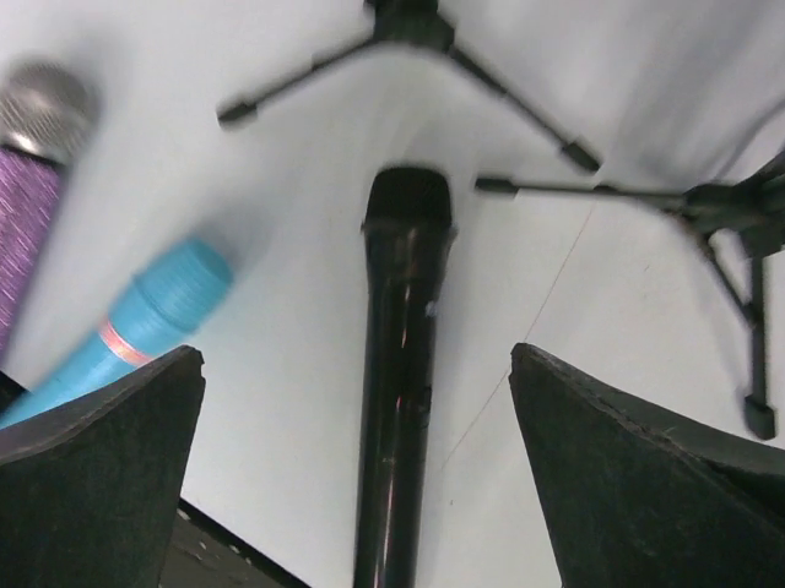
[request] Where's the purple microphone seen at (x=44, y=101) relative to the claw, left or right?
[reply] Left
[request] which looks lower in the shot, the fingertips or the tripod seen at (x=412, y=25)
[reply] The fingertips
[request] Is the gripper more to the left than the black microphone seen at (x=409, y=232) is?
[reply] Yes
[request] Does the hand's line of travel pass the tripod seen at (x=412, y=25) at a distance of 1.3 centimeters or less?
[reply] No
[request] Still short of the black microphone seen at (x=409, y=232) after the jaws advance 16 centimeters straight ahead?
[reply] No
